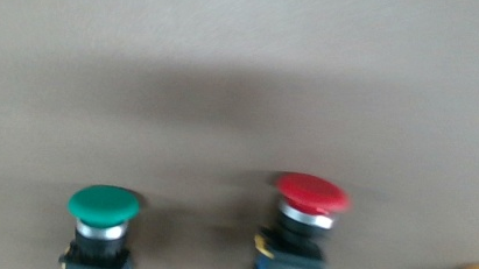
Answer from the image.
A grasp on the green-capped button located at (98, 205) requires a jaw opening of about 0.039 m.
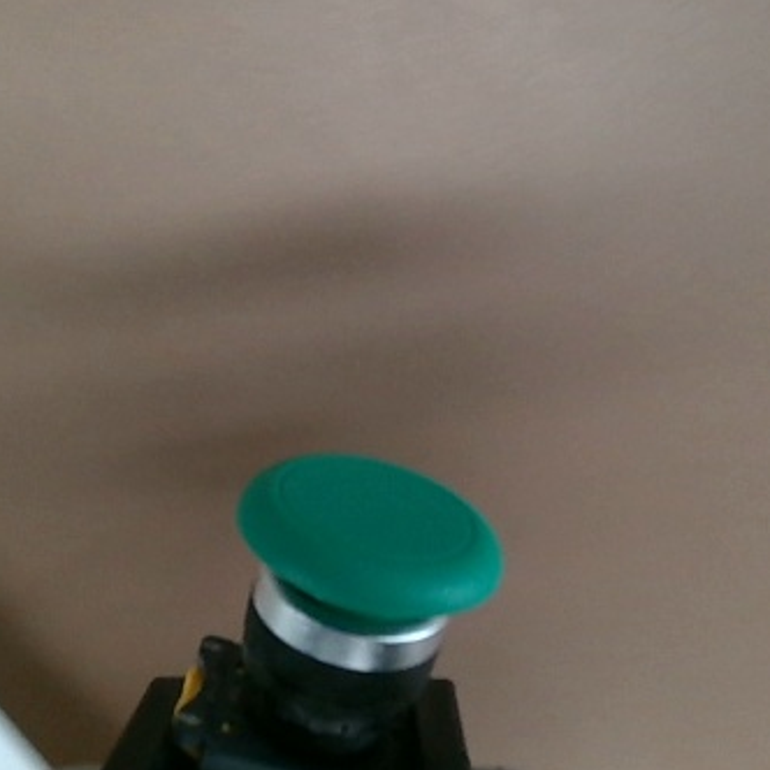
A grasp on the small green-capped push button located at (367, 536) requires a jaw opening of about 0.039 m.
